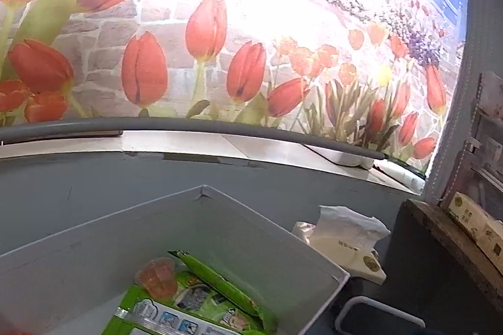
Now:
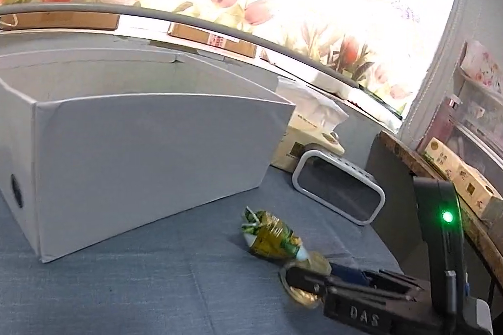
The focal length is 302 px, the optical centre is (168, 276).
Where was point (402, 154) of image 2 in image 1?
[431, 226]
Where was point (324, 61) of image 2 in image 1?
[351, 140]
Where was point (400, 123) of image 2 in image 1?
[424, 182]
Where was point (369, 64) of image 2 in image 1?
[393, 128]
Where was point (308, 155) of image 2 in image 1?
[352, 302]
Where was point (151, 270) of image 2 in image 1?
out of view
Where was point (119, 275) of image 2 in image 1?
out of view
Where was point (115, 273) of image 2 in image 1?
out of view
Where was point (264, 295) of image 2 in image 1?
out of view
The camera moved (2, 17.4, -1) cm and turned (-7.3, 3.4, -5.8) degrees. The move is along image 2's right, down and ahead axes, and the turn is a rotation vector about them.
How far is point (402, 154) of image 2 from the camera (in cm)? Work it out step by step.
In image 1: (431, 226)
Lens distortion: too large to triangulate
Estimated depth ≈ 51.4 cm
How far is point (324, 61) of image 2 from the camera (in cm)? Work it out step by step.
In image 1: (351, 140)
Lens distortion: too large to triangulate
Estimated depth ≈ 46.1 cm
